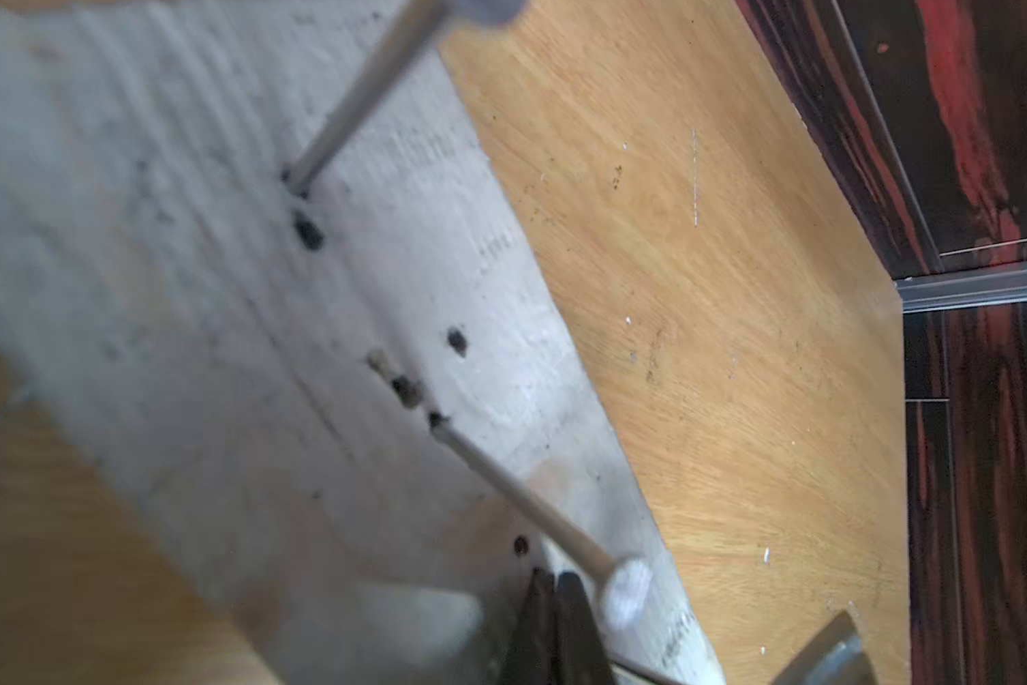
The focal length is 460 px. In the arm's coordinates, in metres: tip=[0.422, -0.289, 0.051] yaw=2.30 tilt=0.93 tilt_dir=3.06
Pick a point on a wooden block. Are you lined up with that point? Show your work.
Wooden block: pixel (87, 140)
Going straight down, the gripper lands at: (440, 547)
Offset right in the picture ≈ -0.073 m
Offset up in the picture ≈ 0.068 m
Picture right, in the arm's axes = (cos(yaw), sin(yaw)) = (cos(2.30), sin(2.30)) = (-0.666, 0.746)
Picture up, in the arm's axes = (-sin(yaw), cos(yaw)) = (-0.746, -0.666)
Move = offset right × picture right + offset up × picture up = -0.073 × (-0.666, 0.746) + 0.068 × (-0.746, -0.666) = (-0.002, -0.100) m
New position = tip + move = (0.422, -0.289) + (-0.002, -0.100) = (0.420, -0.389) m
Distance to move = √((-0.002)² + (-0.100)²) = 0.100 m
Lined up (within 0.02 m)? 0.100 ≥ 0.02, so no
